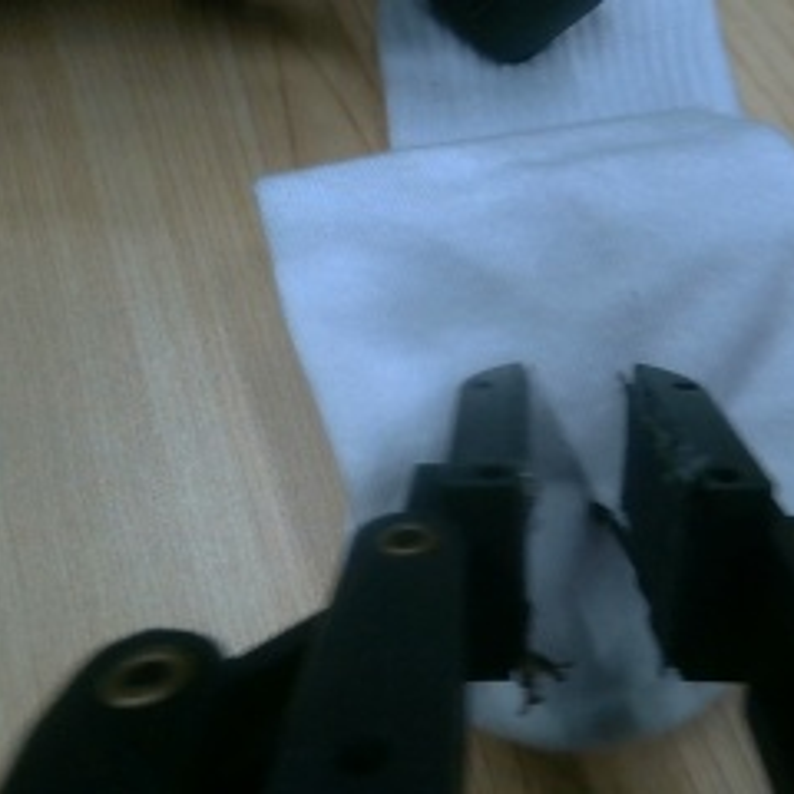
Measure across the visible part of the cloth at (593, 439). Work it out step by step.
Real span ≈ 8.2 cm
Endpoints: (532, 135), (651, 728)
Span in the image = √((651 − 532)² + (728 − 135)²) = 605 px
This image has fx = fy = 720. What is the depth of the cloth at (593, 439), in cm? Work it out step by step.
Depth = focal length × real span / span in the image = 720 × 8.2 / 605 = 9.8 cm
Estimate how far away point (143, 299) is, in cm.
13.3
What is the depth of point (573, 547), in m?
0.089
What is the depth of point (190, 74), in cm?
15.5
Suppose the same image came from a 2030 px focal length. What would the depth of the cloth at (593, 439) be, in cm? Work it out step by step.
Depth = focal length × real span / span in the image = 2030 × 8.2 / 605 = 27.5 cm
